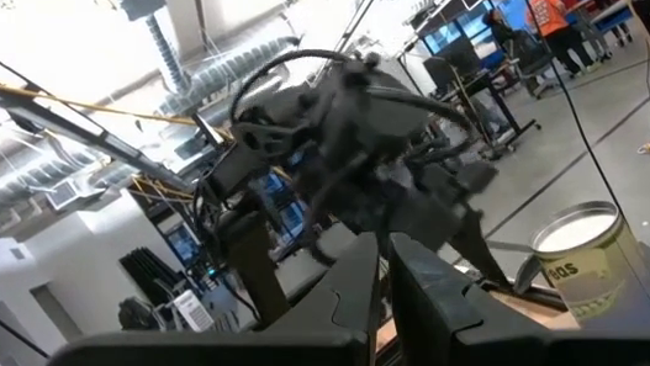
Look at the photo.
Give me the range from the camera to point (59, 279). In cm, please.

464.0

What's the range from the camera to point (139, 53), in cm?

370.8

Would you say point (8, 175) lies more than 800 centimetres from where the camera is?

no

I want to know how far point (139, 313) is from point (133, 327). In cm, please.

14.1

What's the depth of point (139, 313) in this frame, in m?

4.231

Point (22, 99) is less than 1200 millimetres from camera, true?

no

